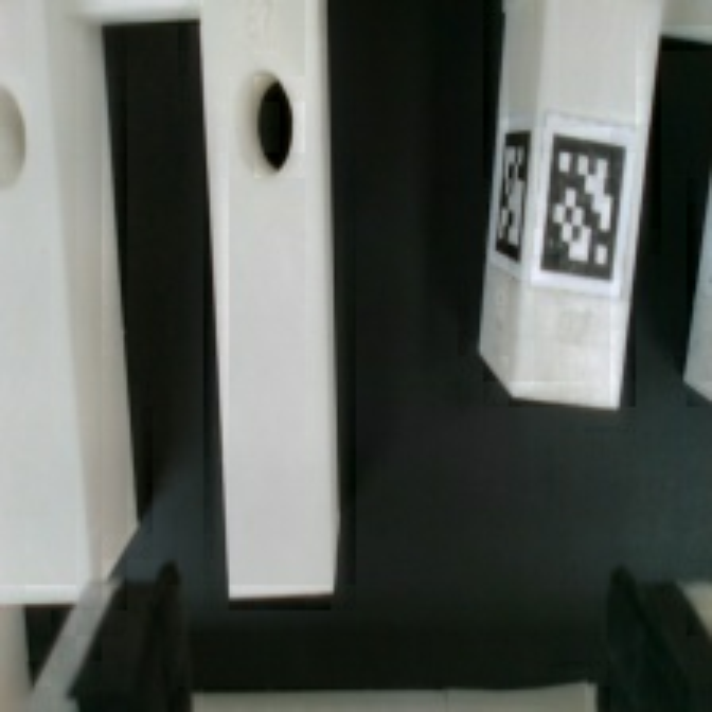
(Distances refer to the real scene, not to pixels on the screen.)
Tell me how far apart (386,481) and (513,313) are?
57 mm

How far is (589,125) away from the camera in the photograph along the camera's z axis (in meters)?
0.129

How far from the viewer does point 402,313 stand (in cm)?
16.6

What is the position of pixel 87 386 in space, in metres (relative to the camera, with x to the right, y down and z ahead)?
(-0.080, 0.006, 0.148)

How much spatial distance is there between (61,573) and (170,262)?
61 mm

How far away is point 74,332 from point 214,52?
6.0 cm

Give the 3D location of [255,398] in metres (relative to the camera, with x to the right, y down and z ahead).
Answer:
(-0.030, 0.008, 0.141)

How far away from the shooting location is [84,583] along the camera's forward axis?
147 mm

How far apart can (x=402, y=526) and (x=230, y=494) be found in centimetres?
6.1

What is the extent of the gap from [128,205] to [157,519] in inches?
2.39

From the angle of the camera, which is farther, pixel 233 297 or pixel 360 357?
pixel 360 357

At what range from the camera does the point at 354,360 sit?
168 mm

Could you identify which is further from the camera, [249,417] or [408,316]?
[408,316]

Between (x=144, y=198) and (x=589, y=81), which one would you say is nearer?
(x=589, y=81)

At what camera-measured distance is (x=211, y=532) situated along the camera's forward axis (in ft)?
0.574

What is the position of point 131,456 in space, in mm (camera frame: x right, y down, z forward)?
(-78, 20, 172)

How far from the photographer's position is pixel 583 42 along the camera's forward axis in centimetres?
12.7

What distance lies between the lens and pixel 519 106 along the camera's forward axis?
0.140 m

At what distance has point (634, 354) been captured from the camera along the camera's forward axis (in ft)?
0.547

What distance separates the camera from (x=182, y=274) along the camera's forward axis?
165mm

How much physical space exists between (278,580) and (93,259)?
7.8 cm
